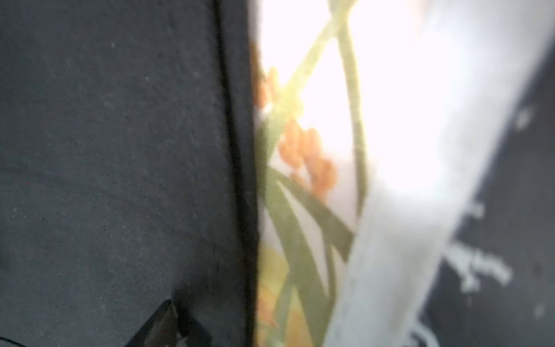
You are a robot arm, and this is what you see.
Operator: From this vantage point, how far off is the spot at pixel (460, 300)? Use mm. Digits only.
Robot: 83
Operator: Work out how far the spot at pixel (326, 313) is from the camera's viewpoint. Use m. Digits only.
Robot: 0.094
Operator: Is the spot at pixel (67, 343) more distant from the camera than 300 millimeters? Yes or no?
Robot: No
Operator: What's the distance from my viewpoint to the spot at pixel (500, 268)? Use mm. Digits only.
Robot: 78
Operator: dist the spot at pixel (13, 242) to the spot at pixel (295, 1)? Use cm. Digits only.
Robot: 19.3
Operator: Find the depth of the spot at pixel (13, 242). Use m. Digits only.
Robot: 0.124
